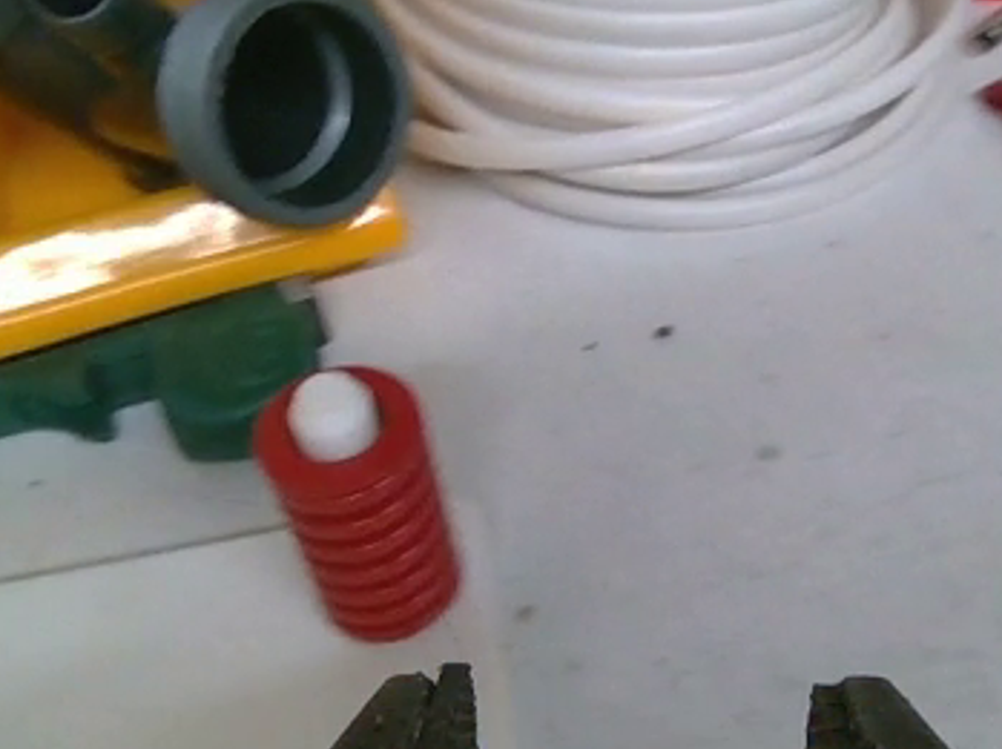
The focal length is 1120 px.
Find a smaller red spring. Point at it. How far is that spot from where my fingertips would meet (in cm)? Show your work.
Where the fingertips would meet: pixel (652, 745), depth ≈ 9.5 cm
Smaller red spring: pixel (368, 517), depth ≈ 19.5 cm
Ahead = object depth − fingertip depth = 19.5 − 9.5 = 10.0 cm
Right of the fingertips ≈ -4.9 cm
Down from the fingertips ≈ -0.5 cm
Distance = √(ahead² + right² + down²) = √(10.0² + (-4.9)² + (-0.5)²) = 11.1 cm
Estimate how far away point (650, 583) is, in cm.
24.6
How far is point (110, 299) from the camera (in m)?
0.271
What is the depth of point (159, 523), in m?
0.263
